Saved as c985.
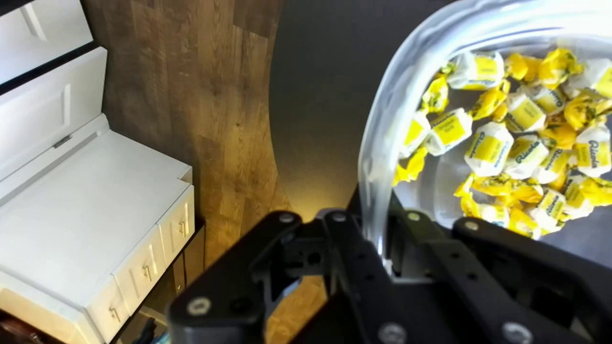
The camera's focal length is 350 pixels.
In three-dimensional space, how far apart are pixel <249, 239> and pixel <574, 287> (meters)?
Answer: It comes to 0.09 meters.
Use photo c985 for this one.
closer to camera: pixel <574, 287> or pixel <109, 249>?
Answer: pixel <574, 287>
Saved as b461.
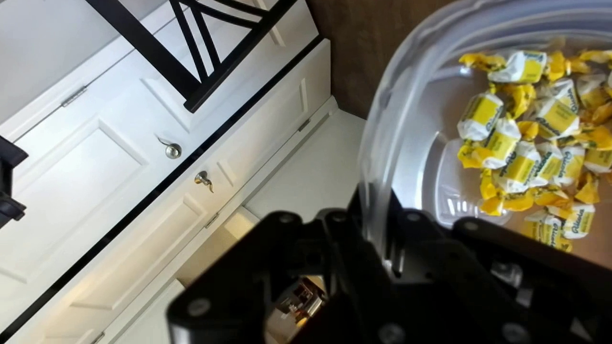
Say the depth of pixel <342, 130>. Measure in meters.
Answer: The depth is 2.08 meters.
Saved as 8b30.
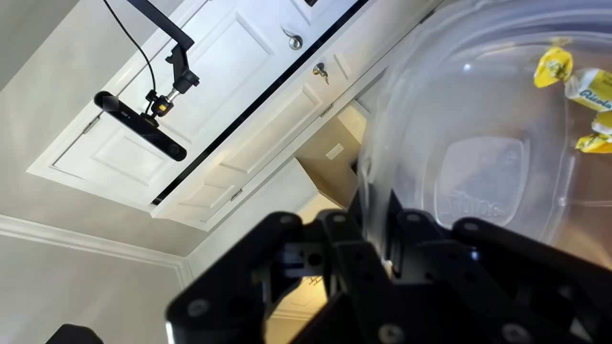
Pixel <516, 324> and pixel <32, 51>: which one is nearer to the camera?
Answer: Pixel <516, 324> is closer to the camera.
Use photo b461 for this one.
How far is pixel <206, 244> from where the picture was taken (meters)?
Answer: 1.85 meters from the camera.
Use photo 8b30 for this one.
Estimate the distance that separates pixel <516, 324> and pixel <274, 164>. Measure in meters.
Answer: Estimated: 2.04 meters.
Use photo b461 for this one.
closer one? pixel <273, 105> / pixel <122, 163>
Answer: The closer one is pixel <122, 163>.
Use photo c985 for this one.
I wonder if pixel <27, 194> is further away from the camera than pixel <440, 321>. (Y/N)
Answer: Y
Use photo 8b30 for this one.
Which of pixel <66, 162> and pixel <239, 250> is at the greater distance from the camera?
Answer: Pixel <66, 162> is the farther one.
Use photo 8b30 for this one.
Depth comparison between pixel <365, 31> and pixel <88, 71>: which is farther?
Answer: Pixel <365, 31>, by depth.
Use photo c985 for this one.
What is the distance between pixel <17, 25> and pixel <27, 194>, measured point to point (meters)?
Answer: I get 0.75 meters.
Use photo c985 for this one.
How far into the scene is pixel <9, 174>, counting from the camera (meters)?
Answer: The camera is 1.52 meters from pixel <9, 174>.
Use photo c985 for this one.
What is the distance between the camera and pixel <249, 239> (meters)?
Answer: About 0.11 meters from the camera.
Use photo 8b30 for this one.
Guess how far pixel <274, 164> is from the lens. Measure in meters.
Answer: Estimated at 2.09 meters.
